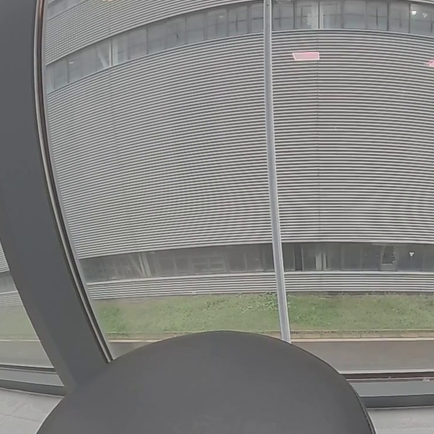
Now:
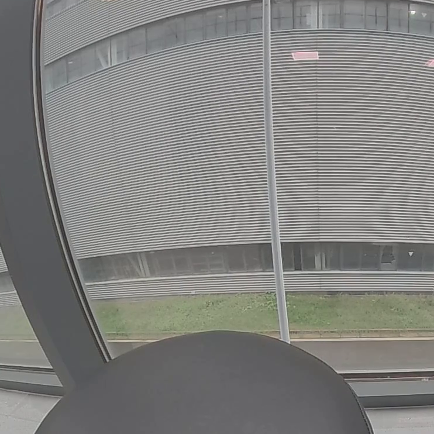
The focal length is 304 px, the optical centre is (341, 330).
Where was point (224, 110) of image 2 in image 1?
[225, 110]
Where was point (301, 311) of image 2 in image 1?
[302, 311]
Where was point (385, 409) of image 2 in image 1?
[386, 410]
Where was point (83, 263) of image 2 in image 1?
[85, 263]
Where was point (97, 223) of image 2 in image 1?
[99, 223]
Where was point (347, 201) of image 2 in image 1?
[348, 201]
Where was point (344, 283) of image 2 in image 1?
[345, 283]
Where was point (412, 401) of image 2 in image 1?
[413, 401]
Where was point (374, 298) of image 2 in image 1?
[374, 298]
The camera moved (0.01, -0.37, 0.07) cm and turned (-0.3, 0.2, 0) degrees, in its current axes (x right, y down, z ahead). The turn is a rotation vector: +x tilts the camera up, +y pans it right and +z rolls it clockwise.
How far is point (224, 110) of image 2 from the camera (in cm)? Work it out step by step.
Match in image 1: (225, 110)
Lens distortion: too large to triangulate
Depth ≈ 51.5 cm
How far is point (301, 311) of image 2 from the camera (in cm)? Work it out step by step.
Match in image 1: (302, 311)
Lens distortion: small
Without the rotation = (302, 311) rotated by (0.3, -0.2, 0) degrees = (301, 309)
Shift in y = 309 - 311 = -2 px, too small to triangulate
Depth ≈ 76.6 cm
